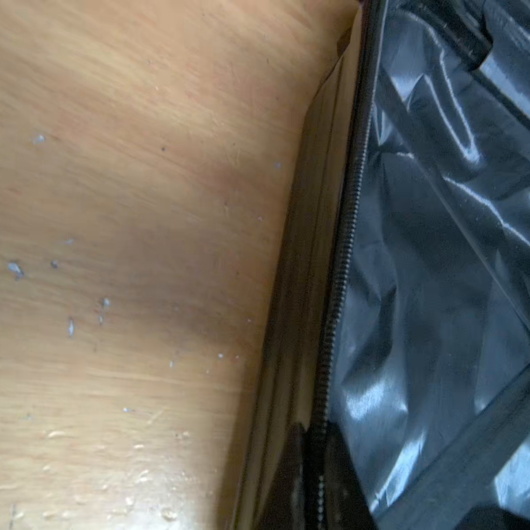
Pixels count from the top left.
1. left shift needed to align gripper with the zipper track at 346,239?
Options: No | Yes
No
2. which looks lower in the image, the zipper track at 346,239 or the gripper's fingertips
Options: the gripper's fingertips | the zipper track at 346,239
the gripper's fingertips
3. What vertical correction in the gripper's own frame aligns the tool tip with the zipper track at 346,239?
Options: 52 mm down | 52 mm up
52 mm up
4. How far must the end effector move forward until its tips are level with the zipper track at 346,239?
25 mm
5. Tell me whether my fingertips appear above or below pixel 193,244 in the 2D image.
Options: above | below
below
